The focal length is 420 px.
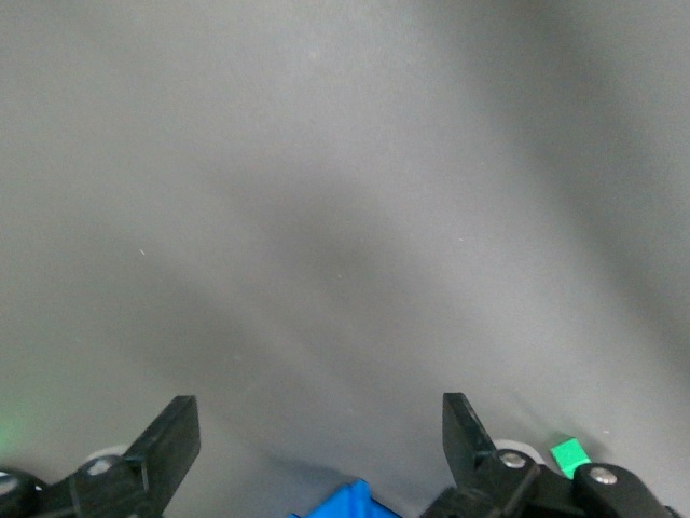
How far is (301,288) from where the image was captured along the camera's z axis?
464 millimetres

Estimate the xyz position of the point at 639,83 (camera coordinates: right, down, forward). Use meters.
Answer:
(0.272, -0.168, 0.387)

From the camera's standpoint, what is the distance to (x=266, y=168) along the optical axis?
16.30 inches

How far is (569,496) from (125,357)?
0.513m

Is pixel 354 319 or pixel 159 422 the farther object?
pixel 354 319

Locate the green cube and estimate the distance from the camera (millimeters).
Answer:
[568, 454], 541 millimeters

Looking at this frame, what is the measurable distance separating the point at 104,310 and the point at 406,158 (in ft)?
1.231

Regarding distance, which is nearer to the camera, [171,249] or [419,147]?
[419,147]

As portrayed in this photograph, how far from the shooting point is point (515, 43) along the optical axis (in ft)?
1.225

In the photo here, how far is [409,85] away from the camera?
1.266 ft

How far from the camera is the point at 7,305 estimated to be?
0.468m

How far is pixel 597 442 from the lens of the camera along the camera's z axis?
21.88 inches

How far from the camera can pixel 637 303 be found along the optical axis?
0.476m

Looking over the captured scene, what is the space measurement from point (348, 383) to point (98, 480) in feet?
1.407

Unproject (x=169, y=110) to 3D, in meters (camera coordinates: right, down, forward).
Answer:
(-0.169, -0.144, 0.392)

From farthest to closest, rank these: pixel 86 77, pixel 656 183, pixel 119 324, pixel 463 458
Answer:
pixel 119 324
pixel 656 183
pixel 86 77
pixel 463 458

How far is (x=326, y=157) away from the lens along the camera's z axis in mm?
410

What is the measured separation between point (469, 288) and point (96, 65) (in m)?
0.429
